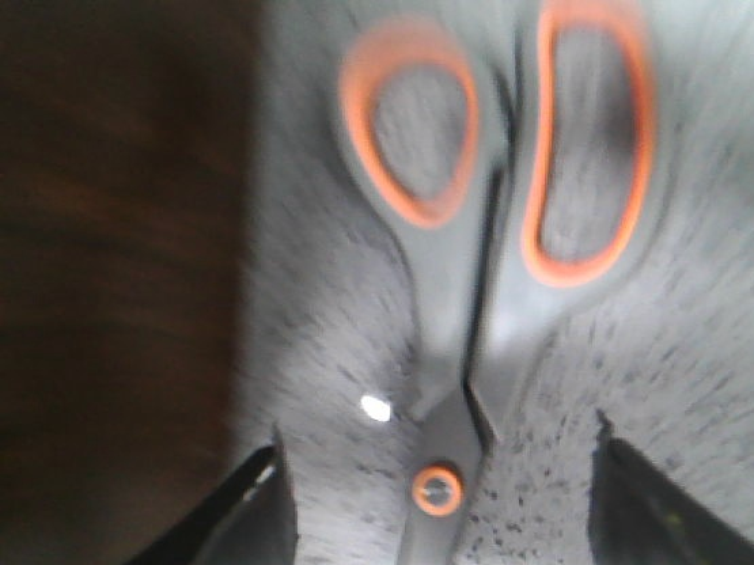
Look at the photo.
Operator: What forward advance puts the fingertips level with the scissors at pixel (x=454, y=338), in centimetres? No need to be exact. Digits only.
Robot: 5
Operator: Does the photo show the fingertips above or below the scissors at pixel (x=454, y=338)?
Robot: below
